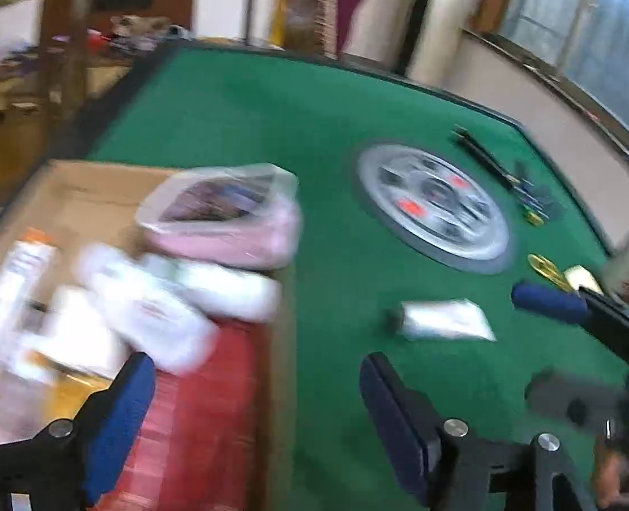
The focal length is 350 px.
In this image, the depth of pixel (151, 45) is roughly 158.9 cm.
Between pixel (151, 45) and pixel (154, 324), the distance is 208.1 cm.
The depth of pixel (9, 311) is 16.0 cm.
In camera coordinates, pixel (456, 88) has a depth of 190.7 cm.
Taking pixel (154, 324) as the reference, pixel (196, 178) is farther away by 9.7 cm.
